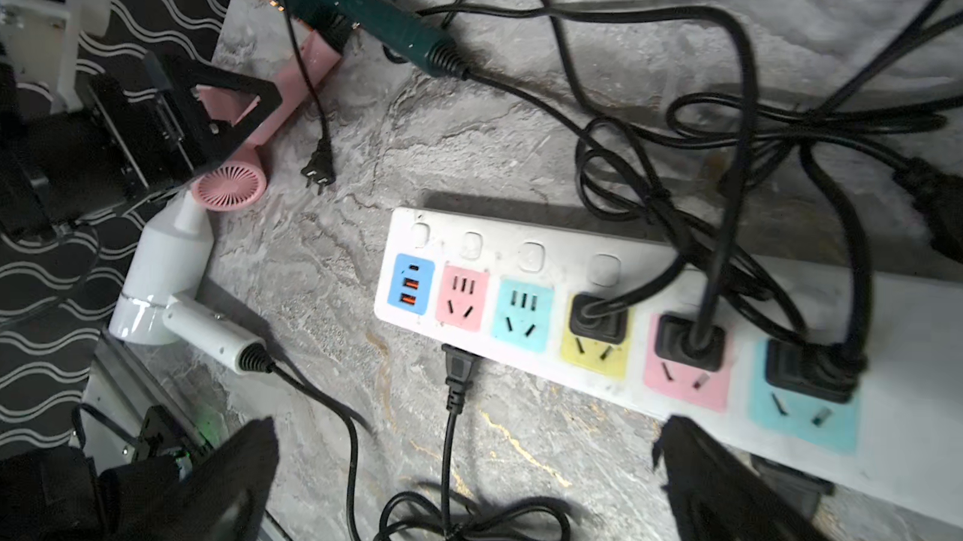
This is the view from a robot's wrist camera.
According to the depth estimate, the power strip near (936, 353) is 147 mm from the camera.
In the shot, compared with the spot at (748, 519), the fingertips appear higher.
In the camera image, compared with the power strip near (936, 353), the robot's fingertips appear lower.
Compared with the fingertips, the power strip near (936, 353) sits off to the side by 169 mm to the right.
